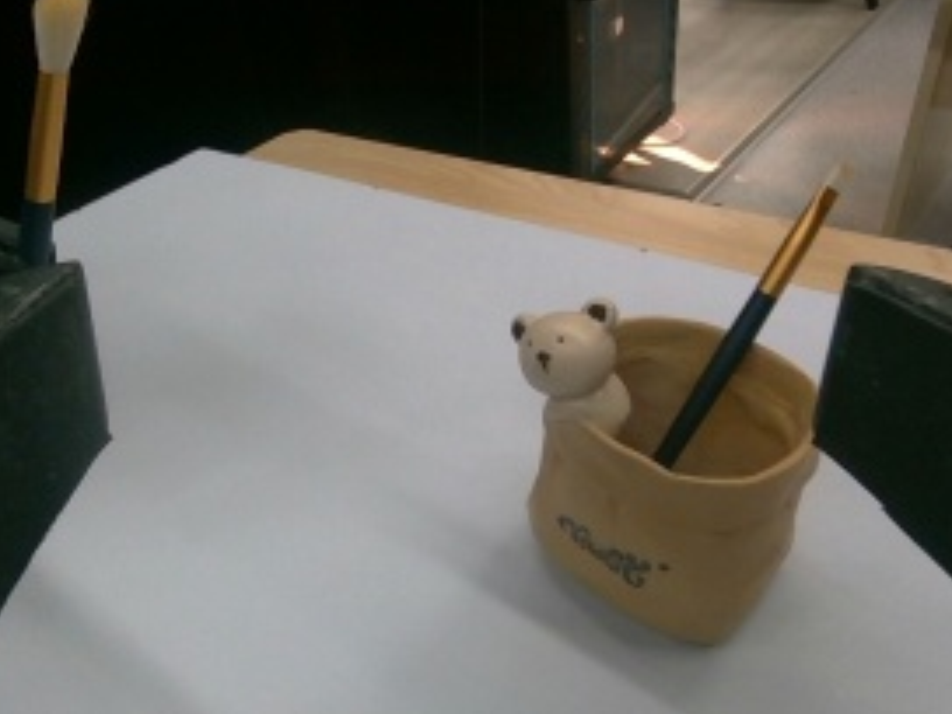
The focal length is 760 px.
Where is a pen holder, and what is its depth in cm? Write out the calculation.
Position in the image: (670, 537)
Endpoints: (575, 420), (791, 528)
Apparent size = sqrt((791 - 575)^2 + (528 - 420)^2) = 241 px
True size ≈ 6.8 cm
Distance from the camera = focal length * true size / apparent size = 760 * 6.8 / 241 = 21.4 cm
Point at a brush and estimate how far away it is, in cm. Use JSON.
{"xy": [61, 5], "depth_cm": 16.7}
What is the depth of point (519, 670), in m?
0.240
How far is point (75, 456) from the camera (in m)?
0.086
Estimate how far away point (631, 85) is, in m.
1.823
